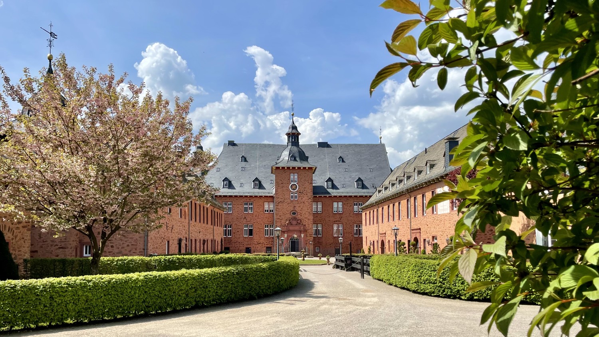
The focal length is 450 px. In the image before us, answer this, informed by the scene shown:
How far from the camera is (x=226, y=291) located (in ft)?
50.8

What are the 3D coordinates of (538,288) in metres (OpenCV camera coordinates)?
(0.90, 0.45, 1.67)

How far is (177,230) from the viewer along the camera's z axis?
34.5 metres

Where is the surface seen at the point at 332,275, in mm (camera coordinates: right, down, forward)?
(1973, 6488, 27047)

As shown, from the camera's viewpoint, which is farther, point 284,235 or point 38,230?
point 284,235

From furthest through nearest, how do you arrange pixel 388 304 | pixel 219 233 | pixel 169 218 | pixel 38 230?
1. pixel 219 233
2. pixel 169 218
3. pixel 38 230
4. pixel 388 304

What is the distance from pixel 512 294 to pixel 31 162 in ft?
59.4

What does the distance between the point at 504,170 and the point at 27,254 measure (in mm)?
25054

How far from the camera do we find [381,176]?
206ft

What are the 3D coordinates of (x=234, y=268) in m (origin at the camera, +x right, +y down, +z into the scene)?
(-2.39, 3.65, 16.30)

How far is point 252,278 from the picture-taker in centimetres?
1661

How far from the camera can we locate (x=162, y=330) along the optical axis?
10.9 meters

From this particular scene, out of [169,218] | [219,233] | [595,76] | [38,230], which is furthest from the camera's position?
[219,233]

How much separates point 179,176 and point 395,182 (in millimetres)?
28839

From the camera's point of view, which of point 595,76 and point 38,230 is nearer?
point 595,76

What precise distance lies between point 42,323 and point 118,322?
1.83 meters

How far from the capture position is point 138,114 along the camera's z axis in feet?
56.3

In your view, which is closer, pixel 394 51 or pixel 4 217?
pixel 394 51

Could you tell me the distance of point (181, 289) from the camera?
552 inches

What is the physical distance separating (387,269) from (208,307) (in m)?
9.97

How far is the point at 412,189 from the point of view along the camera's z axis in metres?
34.5

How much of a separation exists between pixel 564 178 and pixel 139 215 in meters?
18.7

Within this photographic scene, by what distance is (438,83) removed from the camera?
5.24 ft
